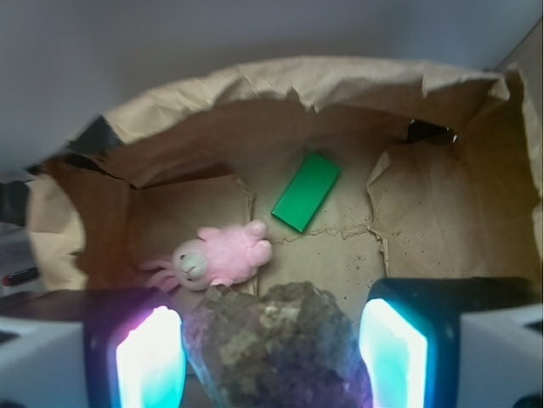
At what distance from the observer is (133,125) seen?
127 mm

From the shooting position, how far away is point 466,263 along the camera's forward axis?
0.719 ft

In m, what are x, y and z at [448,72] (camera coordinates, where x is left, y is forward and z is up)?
(-0.089, 0.124, 0.064)

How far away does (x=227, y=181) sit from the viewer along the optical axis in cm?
24.9

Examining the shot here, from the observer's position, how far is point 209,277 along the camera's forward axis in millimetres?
202

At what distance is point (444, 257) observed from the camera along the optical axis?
0.223m

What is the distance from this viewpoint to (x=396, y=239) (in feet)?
0.757

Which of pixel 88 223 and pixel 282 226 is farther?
pixel 282 226

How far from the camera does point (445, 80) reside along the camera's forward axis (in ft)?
0.408

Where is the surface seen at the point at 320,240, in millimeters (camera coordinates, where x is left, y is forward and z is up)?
(-52, 236, -27)

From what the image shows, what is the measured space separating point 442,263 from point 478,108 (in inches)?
5.11

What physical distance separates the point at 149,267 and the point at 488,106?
25.0 cm

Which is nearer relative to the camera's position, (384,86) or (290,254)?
(384,86)

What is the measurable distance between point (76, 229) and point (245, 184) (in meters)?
0.148

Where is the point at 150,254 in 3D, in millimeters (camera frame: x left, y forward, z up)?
(92, 236, -40)

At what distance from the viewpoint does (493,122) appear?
148 mm

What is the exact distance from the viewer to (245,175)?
0.252m

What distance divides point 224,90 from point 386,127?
183 mm

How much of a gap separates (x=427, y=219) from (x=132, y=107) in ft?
0.772

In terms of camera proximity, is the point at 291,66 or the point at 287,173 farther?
the point at 287,173

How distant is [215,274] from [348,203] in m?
0.127
